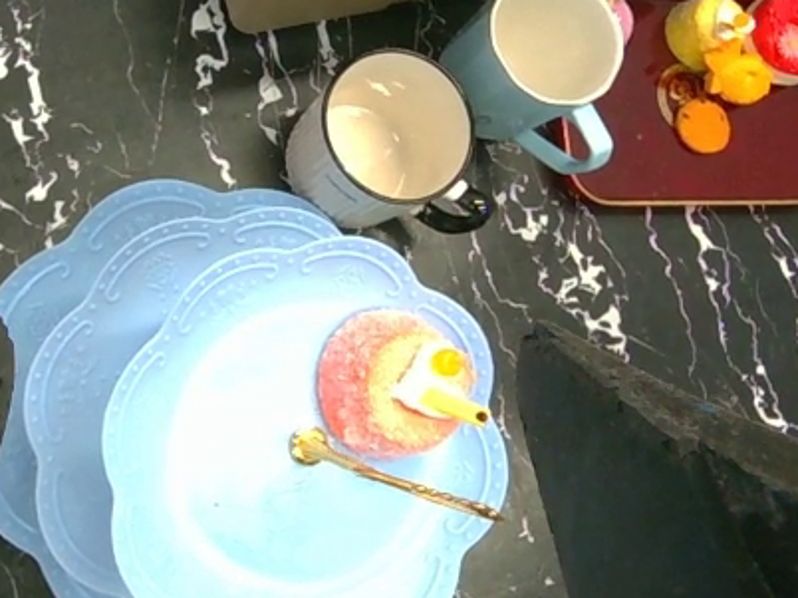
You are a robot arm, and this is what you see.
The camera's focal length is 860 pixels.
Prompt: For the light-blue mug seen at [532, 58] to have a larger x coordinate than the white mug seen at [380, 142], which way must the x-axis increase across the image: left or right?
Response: Right.

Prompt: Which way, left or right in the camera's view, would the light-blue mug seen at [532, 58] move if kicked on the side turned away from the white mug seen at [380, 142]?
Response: Left.

